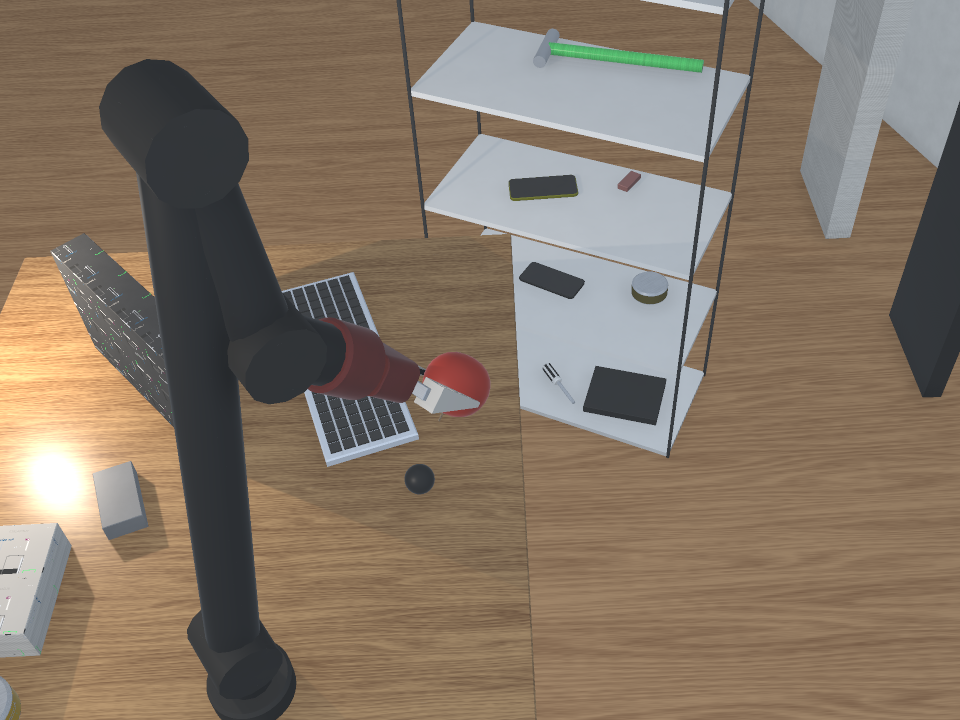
I need to know which is nearer the camera, the ball near <419, 479> or the surface at <830, 270>.
ball near <419, 479>

From the camera, how far is the surface at <117, 87>, in meters? Roughly is fine.
0.7

Estimate how far from the lens the box near <119, 500> is. Report lengths in meters. Roughly is fine.
1.3

